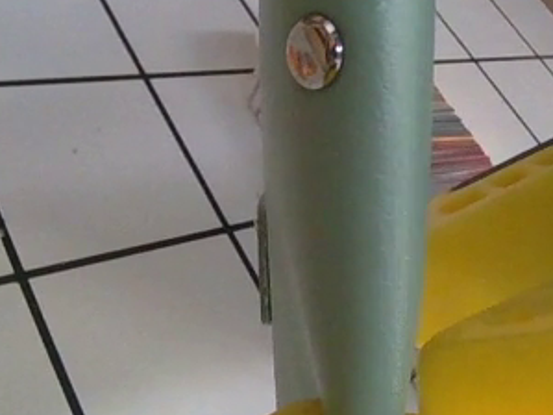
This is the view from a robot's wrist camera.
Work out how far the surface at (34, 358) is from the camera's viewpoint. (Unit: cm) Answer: 27.7 cm
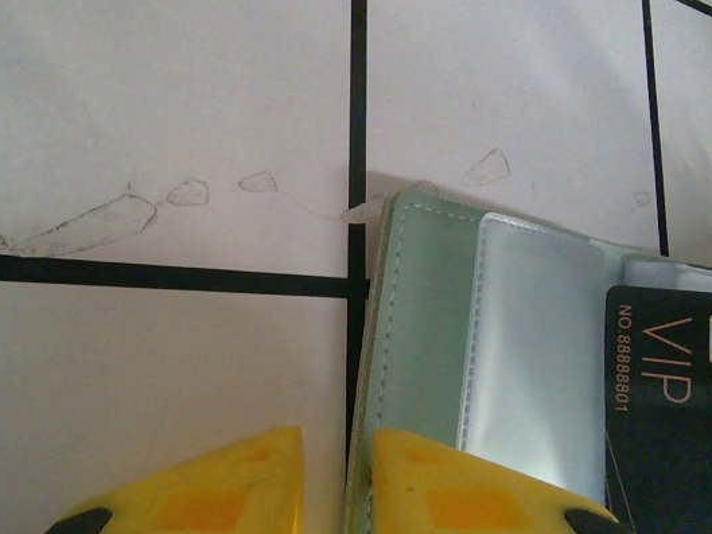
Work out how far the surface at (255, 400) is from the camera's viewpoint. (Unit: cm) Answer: 9.3 cm
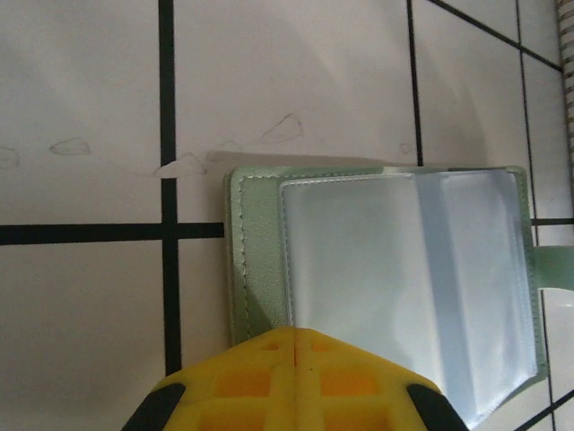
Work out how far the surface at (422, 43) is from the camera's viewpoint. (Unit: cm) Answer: 14.9 cm
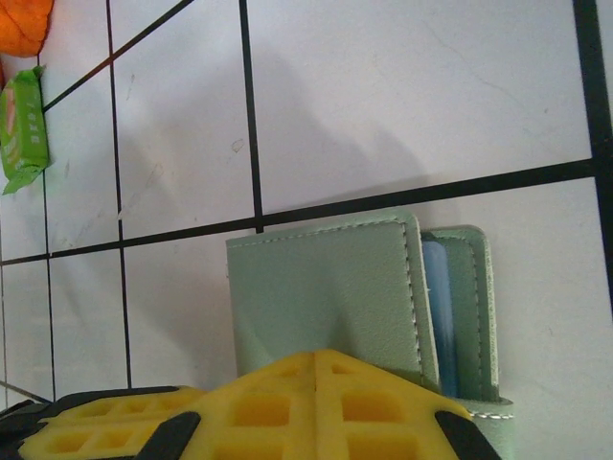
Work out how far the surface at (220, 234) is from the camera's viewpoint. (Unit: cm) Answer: 15.0 cm
